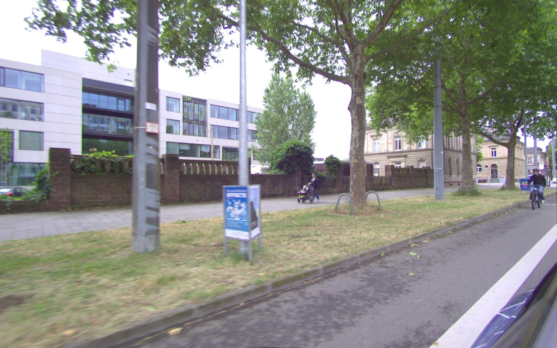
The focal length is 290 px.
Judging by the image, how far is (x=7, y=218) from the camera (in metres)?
9.68

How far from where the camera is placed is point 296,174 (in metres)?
20.9

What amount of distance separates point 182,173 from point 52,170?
5497 mm

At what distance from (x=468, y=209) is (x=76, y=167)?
635 inches

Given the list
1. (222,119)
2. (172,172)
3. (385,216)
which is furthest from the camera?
(222,119)

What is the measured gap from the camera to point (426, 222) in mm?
8179

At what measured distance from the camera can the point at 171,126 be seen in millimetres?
51715

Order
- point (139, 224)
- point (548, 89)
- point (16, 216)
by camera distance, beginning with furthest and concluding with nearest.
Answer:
point (548, 89) → point (16, 216) → point (139, 224)

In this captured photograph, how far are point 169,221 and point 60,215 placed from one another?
15.3 ft

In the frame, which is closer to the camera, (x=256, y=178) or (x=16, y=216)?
(x=16, y=216)

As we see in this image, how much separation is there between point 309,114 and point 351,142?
26.6 metres

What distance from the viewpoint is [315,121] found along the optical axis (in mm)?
38986

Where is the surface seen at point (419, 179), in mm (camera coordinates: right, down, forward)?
(17236, 970, 34322)

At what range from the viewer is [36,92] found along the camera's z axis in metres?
38.0

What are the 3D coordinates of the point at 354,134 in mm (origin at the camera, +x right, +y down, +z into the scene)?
(3023, -1300, 10851)

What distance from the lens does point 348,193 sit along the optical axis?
1025 cm

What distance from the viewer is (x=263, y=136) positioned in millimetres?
36725

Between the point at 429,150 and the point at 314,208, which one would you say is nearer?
the point at 314,208

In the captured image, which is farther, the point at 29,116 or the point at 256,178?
the point at 29,116

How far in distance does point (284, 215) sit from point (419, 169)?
3030 cm

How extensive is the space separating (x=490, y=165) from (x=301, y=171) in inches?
2847

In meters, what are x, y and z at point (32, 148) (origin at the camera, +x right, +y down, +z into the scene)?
(-31.75, -2.81, 37.80)

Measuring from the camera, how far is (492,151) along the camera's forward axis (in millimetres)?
70744
